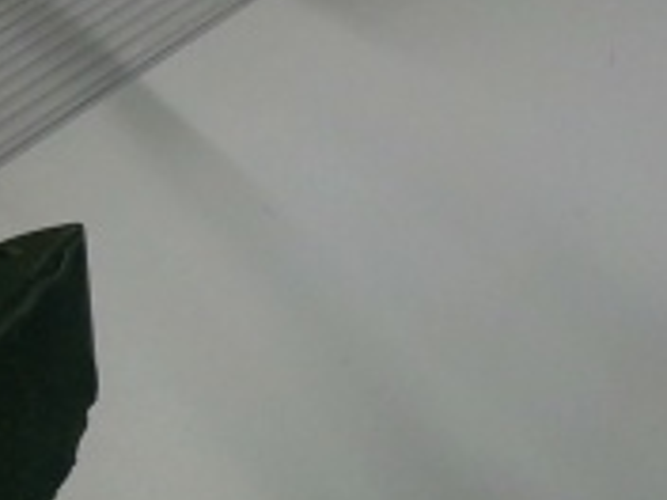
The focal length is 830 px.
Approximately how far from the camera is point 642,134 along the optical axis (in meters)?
0.239

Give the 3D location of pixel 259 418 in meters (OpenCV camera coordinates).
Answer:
(-0.019, 0.043, 0.214)

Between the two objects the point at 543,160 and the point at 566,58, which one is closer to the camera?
the point at 543,160

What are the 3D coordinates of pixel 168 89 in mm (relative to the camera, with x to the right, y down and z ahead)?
(-58, -57, 289)

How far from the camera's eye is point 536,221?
22.9cm

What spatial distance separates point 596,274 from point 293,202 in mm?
90

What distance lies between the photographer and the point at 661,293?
21.0 cm

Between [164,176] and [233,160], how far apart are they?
2.3cm

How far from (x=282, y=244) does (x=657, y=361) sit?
4.19 inches

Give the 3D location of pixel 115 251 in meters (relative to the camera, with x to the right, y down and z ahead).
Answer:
(-0.067, 0.000, 0.254)

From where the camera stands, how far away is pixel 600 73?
25.4 cm

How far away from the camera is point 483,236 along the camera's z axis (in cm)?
23.0

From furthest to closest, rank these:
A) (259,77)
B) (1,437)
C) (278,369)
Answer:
(259,77), (278,369), (1,437)

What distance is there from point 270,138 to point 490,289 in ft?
0.297

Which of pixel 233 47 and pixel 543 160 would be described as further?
pixel 233 47

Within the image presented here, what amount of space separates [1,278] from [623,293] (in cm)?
16.9

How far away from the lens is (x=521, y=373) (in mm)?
206

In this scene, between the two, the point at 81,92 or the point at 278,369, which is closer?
the point at 278,369

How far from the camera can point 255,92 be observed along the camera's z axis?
28.0 centimetres

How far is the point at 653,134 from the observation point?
0.781ft

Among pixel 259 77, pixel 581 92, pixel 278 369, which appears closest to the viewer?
pixel 278 369

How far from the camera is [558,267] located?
8.66 inches

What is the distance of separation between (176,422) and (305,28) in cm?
14.9
